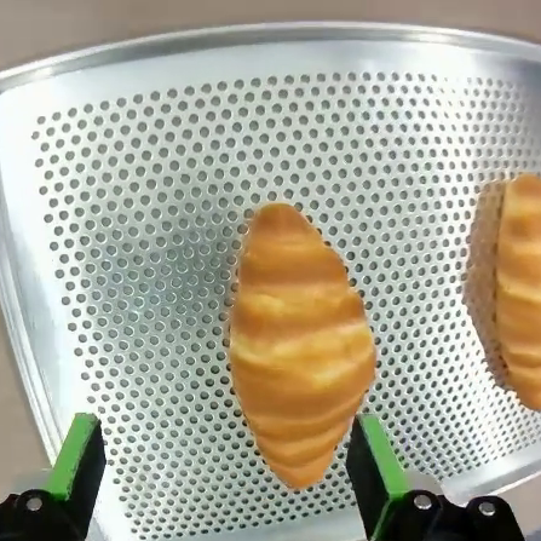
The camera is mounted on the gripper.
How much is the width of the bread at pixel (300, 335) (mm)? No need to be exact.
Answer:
62 mm
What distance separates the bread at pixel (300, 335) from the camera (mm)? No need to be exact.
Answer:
177 mm
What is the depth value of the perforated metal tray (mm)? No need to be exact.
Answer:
197 mm
